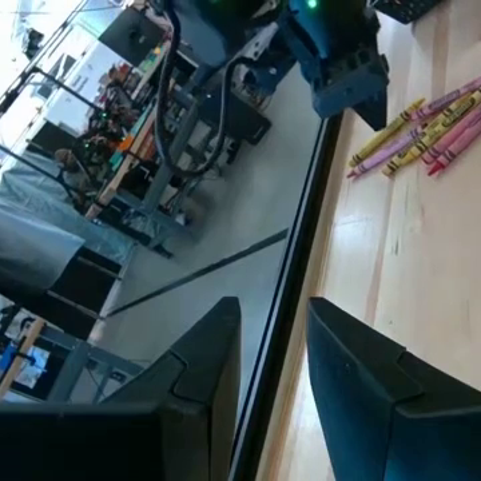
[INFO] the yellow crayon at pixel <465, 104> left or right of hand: right
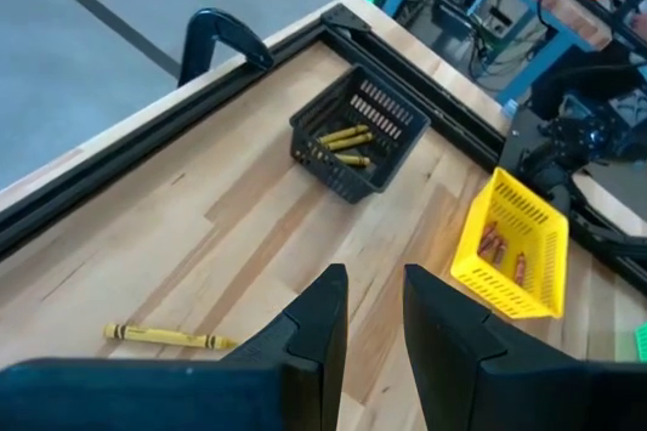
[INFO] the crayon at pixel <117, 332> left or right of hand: left
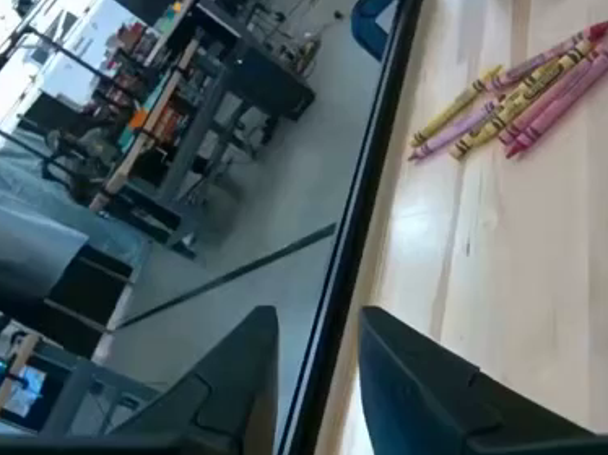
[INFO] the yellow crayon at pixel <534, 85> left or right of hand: right
